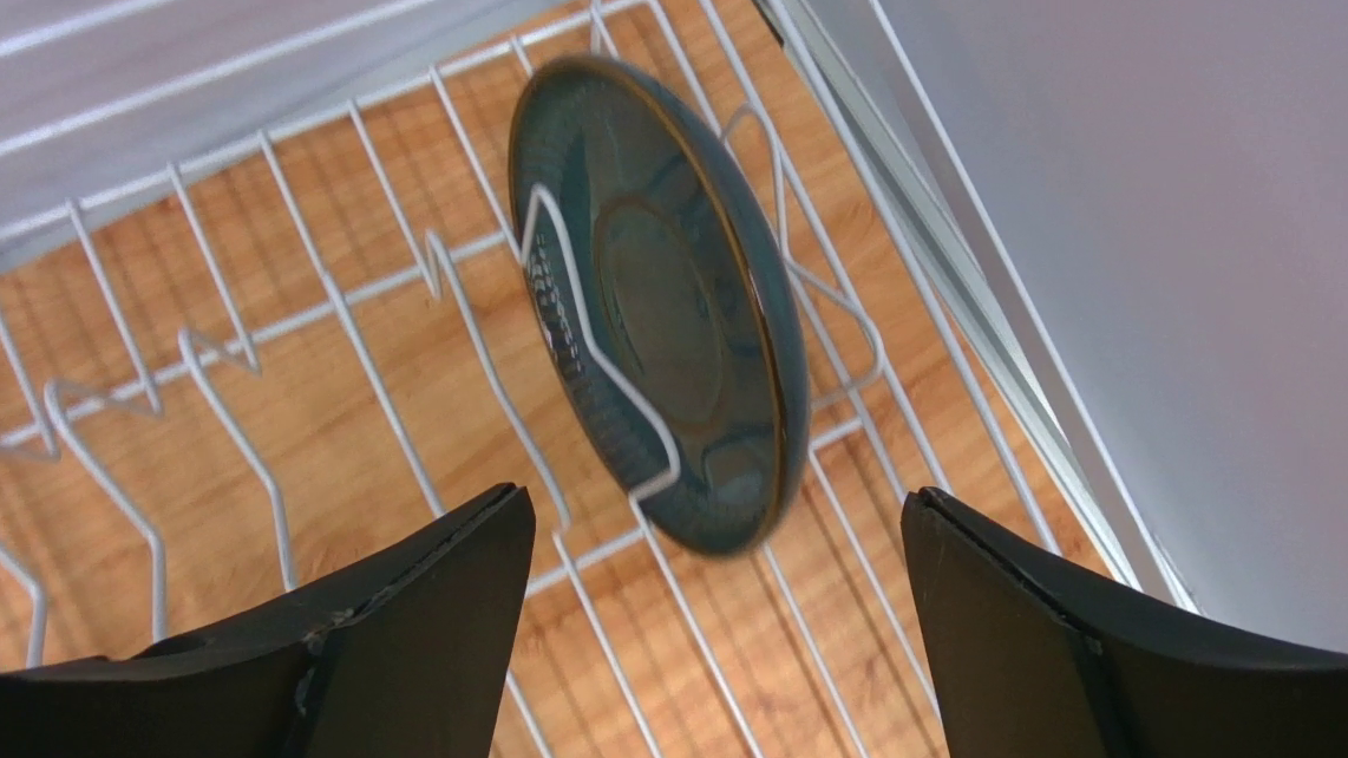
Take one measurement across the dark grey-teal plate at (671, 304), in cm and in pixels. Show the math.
Real span ≈ 12.6 cm
Edges: (579, 55), (752, 551)
Apparent span = sqrt((752 - 579)^2 + (551 - 55)^2) = 525 px
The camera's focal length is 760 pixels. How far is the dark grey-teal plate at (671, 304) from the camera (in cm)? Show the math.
Depth = focal length * real span / apparent span = 760 * 12.6 / 525 = 18.2 cm
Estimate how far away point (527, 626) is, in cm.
26.3
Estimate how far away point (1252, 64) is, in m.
0.197
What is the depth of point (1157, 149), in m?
0.233
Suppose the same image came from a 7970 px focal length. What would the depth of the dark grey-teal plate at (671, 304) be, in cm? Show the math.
Depth = focal length * real span / apparent span = 7970 * 12.6 / 525 = 191.3 cm
